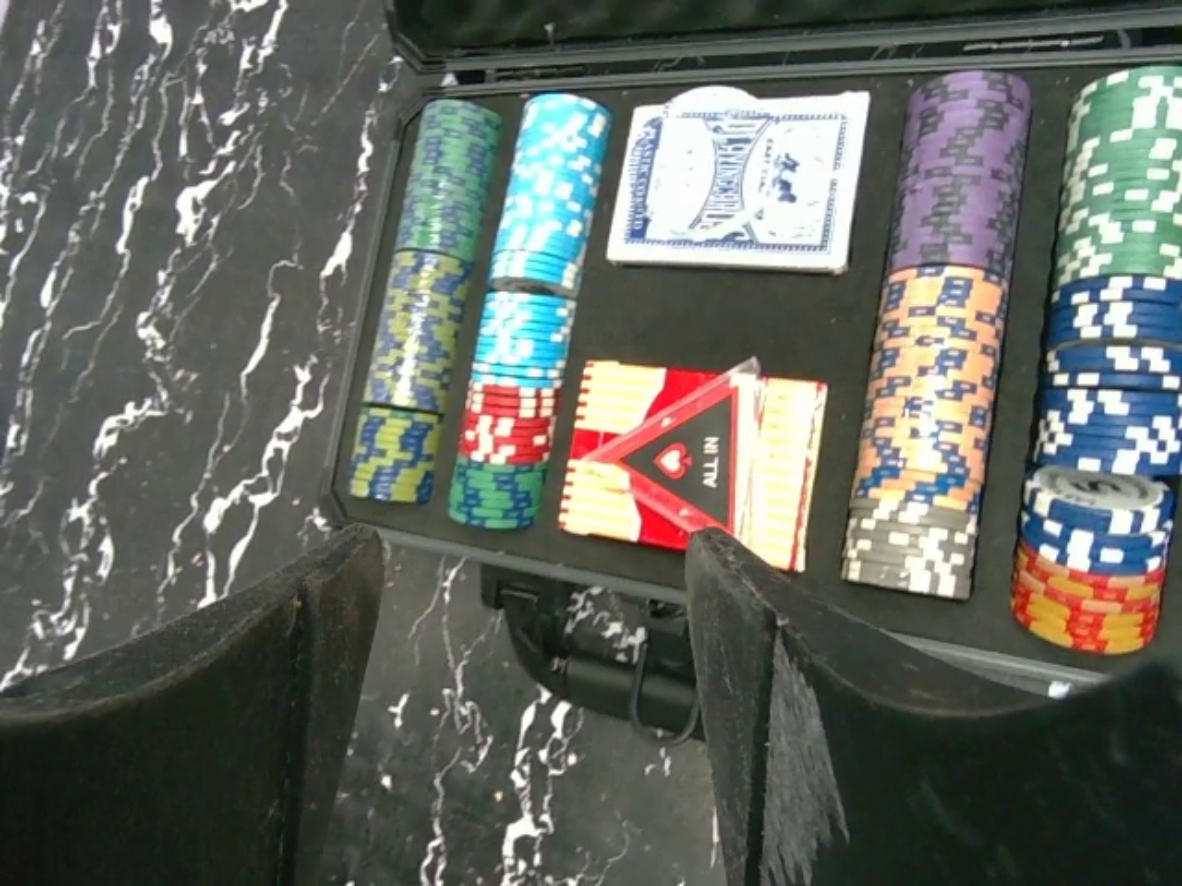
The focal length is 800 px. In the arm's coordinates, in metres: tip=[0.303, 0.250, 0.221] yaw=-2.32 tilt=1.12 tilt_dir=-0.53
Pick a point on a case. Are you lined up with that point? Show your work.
Case: at (625, 54)
Spot straight below the gripper: (748, 581)
Gap right in the picture: about -0.027 m
Gap up in the picture: about 0.214 m
Picture right, in the arm's axes = (cos(yaw), sin(yaw)) = (cos(-2.32), sin(-2.32)) = (-0.681, -0.732)
Picture up, in the arm's axes = (-sin(yaw), cos(yaw)) = (0.732, -0.681)
Move = gap right * picture right + gap up * picture up = -0.027 * (-0.681, -0.732) + 0.214 * (0.732, -0.681) = (0.175, -0.126) m
Goal = tip + move = (0.303, 0.250) + (0.175, -0.126) = (0.478, 0.124) m
Distance to move = sqrt(0.175^2 + (-0.126)^2) = 0.216 m
Lined up (within 0.02 m)? 0.216 >= 0.02, so no
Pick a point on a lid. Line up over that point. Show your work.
Lid: at (434, 45)
Spot straight below the gripper: (748, 581)
Gap right in the picture: about -0.118 m
Gap up in the picture: about 0.246 m
Picture right, in the arm's axes = (cos(yaw), sin(yaw)) = (cos(-2.32), sin(-2.32)) = (-0.681, -0.732)
Picture up, in the arm's axes = (-sin(yaw), cos(yaw)) = (0.732, -0.681)
Move = gap right * picture right + gap up * picture up = -0.118 * (-0.681, -0.732) + 0.246 * (0.732, -0.681) = (0.260, -0.081) m
Goal = tip + move = (0.303, 0.250) + (0.260, -0.081) = (0.563, 0.169) m
Distance to move = sqrt(0.260^2 + (-0.081)^2) = 0.272 m
Already lined up (within 0.02 m)? 0.272 >= 0.02, so no
